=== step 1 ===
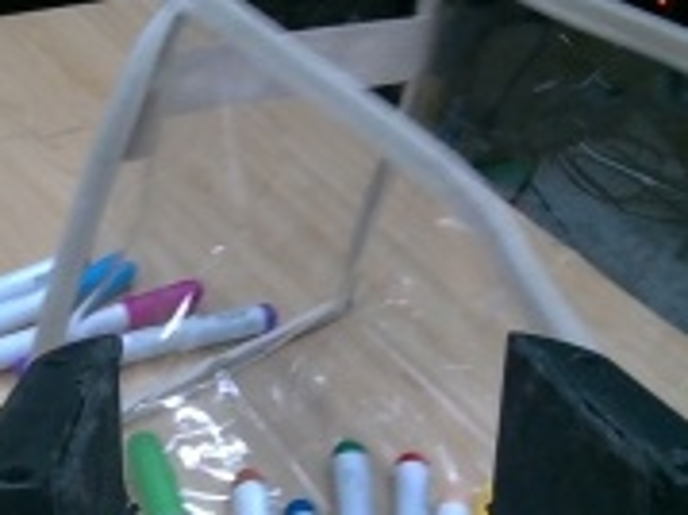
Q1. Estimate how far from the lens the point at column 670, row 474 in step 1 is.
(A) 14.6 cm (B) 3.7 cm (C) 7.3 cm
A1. (C) 7.3 cm

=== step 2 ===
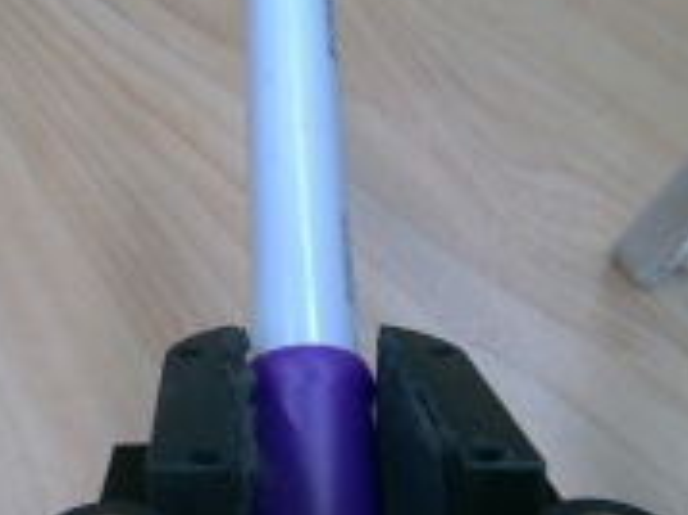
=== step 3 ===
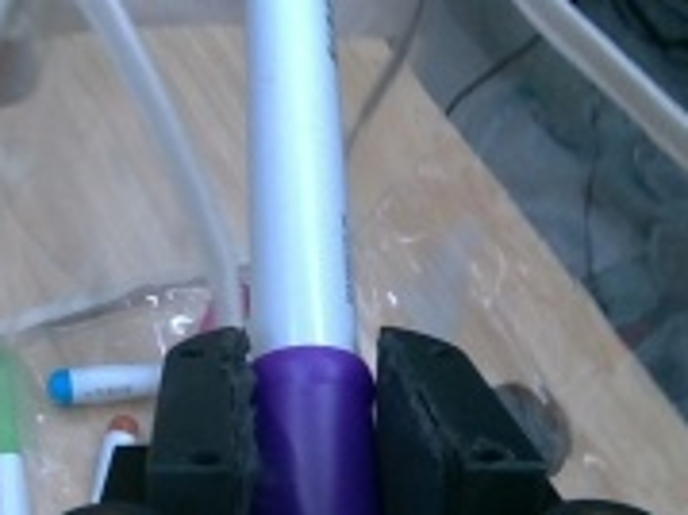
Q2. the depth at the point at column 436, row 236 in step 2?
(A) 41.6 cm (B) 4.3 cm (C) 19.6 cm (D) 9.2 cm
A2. (C) 19.6 cm

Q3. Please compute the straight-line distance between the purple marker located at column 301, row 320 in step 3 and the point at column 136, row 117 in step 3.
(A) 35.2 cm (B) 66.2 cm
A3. (A) 35.2 cm

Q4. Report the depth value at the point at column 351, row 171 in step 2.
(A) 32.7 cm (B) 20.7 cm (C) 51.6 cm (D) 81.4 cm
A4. (B) 20.7 cm

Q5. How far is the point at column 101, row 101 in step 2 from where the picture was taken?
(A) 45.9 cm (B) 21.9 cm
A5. (B) 21.9 cm

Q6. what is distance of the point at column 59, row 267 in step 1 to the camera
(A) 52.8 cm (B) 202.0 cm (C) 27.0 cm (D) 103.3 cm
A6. (C) 27.0 cm

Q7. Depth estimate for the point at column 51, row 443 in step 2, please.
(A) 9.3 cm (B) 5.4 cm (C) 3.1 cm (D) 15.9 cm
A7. (D) 15.9 cm

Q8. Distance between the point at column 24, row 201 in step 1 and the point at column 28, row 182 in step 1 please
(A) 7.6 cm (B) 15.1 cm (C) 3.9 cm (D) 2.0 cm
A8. (D) 2.0 cm

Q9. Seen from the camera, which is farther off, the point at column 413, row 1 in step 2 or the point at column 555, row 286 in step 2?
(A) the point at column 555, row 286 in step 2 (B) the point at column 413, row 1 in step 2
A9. (B) the point at column 413, row 1 in step 2

